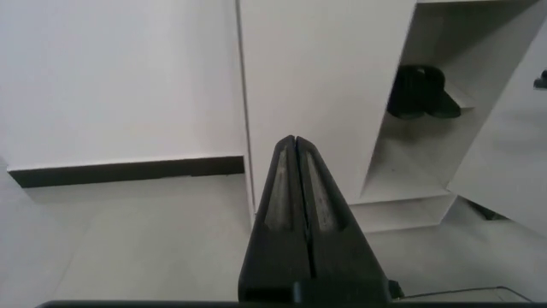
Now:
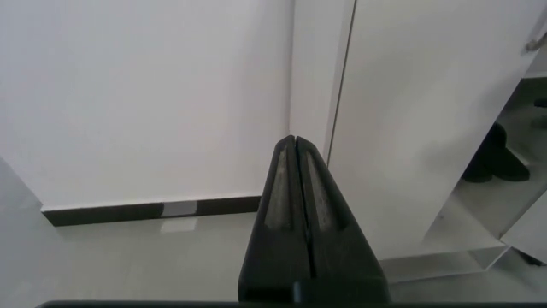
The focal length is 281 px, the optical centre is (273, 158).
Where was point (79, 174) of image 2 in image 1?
[44, 134]
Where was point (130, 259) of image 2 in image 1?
[92, 214]
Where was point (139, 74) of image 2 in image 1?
[89, 28]
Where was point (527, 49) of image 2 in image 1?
out of view
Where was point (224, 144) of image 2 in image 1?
[179, 101]
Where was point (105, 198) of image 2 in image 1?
[71, 158]
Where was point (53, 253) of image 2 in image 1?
[20, 210]
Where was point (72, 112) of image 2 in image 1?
[29, 68]
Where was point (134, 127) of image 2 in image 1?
[90, 84]
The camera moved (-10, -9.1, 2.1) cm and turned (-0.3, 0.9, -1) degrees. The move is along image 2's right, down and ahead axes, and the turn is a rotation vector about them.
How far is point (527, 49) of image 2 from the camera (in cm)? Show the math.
Match in image 1: out of view, so can't triangulate
Depth by eye ≈ 27.8 cm
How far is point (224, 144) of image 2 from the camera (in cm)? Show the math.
Match in image 1: (179, 101)
Lens distortion: small
Without the rotation = (179, 101) rotated by (0.3, -0.9, 1) degrees = (175, 97)
Disparity in x = 175 − 224 = -49 px
Pixels from centre = 175 − 273 = -98 px
Depth = (focal length × move right − pixels from centre × move ahead) ÷ disparity = (281 × (-10) − (-98) × 2.1) ÷ (-49) = (-2810 − (-205.8)) ÷ (-49) = -2604.2 ÷ (-49) = 53.1 cm
